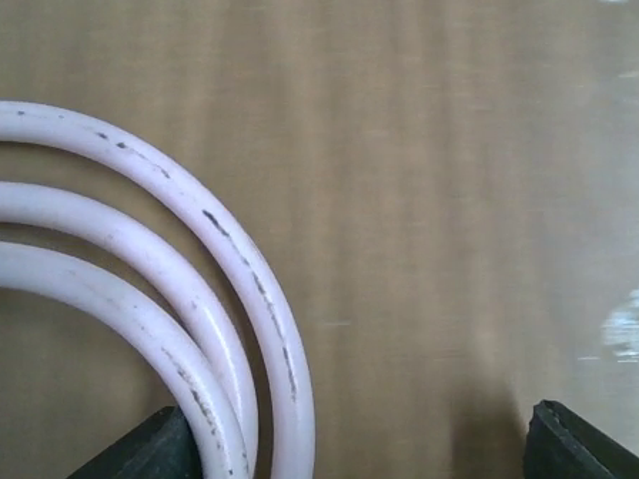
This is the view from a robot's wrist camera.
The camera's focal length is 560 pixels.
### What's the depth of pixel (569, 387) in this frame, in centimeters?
about 10 cm

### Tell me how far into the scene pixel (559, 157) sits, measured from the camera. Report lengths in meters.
about 0.10 m

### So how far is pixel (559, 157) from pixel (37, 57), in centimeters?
about 10 cm

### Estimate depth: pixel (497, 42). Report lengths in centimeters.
about 11 cm

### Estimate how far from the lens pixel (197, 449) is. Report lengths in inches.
about 4 in

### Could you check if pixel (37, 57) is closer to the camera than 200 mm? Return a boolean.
true

